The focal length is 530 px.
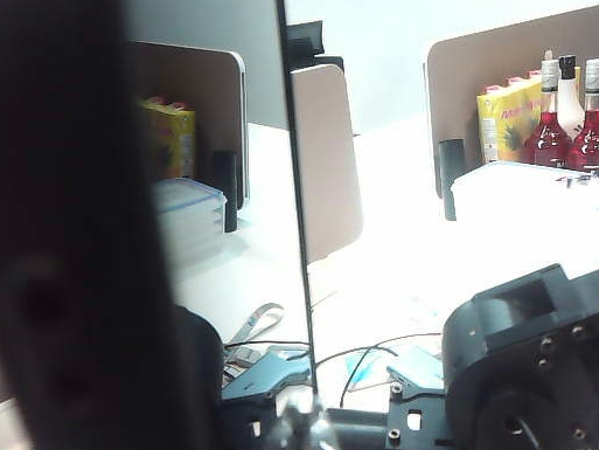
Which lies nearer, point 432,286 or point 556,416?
point 556,416

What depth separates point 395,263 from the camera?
3.068 ft

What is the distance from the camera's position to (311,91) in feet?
2.848

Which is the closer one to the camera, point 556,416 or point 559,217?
point 556,416

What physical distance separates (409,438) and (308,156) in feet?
2.258

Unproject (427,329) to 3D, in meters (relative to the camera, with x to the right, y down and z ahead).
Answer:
(0.179, 0.145, 0.733)

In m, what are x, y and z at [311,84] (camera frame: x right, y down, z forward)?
(0.019, -0.230, 0.866)

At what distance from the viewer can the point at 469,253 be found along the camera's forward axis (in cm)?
92.5

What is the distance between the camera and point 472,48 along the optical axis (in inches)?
41.67

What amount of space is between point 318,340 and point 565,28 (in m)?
0.991

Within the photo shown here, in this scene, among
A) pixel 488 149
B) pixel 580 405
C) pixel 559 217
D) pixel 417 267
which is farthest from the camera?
pixel 488 149

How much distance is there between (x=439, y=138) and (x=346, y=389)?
60.3 centimetres

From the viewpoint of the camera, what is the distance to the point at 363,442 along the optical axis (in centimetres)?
24.4

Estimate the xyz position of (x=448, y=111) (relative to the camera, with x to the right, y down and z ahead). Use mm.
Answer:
(303, -230, 1053)

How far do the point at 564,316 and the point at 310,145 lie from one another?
714 millimetres

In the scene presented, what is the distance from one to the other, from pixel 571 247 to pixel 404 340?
0.299m

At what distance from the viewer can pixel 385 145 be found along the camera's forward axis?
175.0 centimetres

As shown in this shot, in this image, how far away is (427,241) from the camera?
3.270ft

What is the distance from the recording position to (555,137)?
3.386 ft

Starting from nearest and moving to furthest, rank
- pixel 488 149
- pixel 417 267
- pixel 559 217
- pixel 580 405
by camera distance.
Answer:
pixel 580 405 < pixel 559 217 < pixel 417 267 < pixel 488 149

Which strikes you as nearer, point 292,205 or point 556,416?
point 556,416

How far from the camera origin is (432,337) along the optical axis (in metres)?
0.714

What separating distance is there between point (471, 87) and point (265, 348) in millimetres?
692
